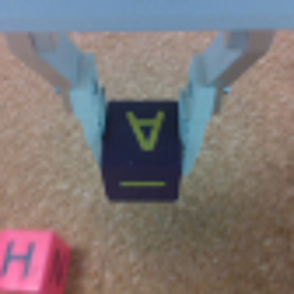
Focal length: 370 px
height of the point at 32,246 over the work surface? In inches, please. 1.4 inches
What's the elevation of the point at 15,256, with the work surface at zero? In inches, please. 1.4 inches
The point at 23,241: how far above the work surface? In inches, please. 1.4 inches
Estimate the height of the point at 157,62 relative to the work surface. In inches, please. 0.0 inches
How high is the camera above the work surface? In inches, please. 9.6 inches
